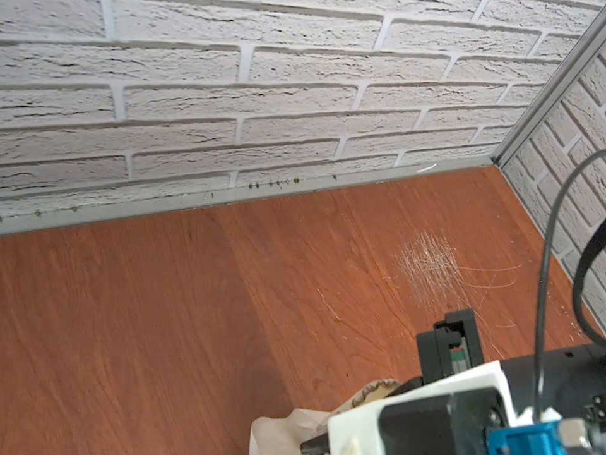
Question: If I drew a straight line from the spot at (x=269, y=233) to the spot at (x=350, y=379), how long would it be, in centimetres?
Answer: 22.9 centimetres.

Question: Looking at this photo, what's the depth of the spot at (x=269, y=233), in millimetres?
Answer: 639 millimetres.

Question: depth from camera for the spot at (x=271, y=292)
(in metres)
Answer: 0.585 metres.

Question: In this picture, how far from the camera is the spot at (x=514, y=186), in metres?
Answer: 0.898 metres.

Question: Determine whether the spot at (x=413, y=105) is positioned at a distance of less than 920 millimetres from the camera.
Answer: Yes.

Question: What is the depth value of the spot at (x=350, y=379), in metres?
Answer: 0.539 metres.

